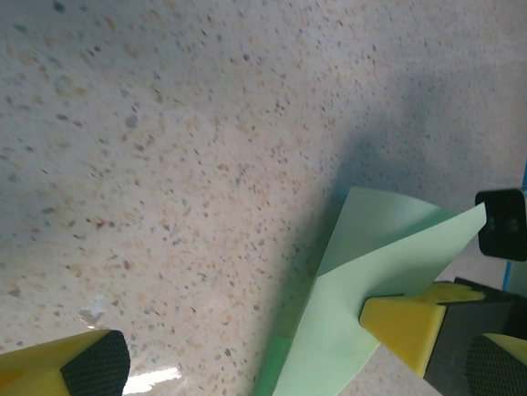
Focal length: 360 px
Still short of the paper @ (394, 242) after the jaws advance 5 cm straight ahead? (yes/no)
yes

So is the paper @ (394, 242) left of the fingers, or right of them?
right

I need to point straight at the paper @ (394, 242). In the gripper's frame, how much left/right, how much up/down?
5.4 cm right / 2.9 cm down

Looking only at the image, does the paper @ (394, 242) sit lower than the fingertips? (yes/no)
no

